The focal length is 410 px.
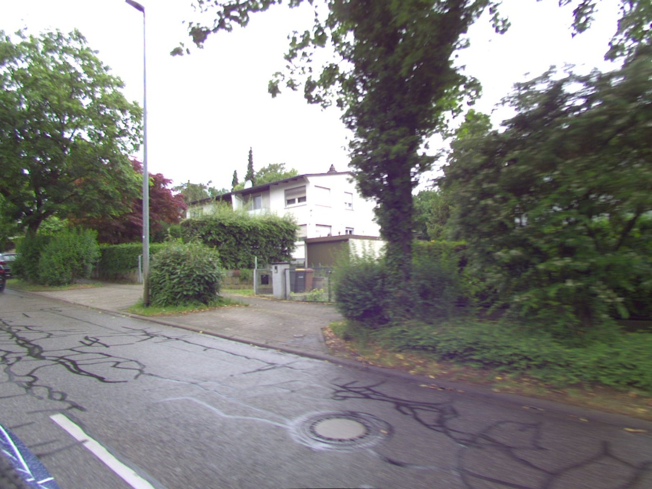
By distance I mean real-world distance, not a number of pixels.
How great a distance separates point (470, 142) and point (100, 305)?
12909 millimetres

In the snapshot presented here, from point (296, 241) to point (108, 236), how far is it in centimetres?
1174

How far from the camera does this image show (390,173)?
23.0ft

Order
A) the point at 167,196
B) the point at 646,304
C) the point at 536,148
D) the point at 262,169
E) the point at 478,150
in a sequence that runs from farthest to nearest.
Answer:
the point at 262,169 > the point at 167,196 > the point at 646,304 > the point at 478,150 > the point at 536,148

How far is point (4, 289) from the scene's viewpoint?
52.6 feet

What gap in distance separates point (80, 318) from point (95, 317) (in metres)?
0.36

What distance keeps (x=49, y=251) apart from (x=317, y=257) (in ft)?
40.0

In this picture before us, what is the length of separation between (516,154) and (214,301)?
31.9 ft

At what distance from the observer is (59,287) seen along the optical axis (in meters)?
18.8

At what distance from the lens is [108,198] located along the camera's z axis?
1981cm

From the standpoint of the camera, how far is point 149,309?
38.1 ft

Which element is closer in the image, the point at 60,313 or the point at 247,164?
the point at 60,313

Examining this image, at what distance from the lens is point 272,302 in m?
13.3

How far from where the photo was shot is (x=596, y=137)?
4694 mm

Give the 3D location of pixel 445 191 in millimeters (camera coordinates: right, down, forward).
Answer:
(2221, -957, 7518)

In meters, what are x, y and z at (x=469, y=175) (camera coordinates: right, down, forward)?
(2.17, -1.01, 6.09)

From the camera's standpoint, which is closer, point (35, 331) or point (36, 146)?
point (35, 331)

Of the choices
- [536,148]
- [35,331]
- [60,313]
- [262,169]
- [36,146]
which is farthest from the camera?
[262,169]

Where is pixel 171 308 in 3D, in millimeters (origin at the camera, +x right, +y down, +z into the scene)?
(-4283, 1733, 11373)

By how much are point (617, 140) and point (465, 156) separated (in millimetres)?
2229

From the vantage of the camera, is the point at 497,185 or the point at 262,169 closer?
the point at 497,185

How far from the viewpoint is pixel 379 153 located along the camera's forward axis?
21.4 feet

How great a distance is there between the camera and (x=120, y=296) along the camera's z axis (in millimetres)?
15528
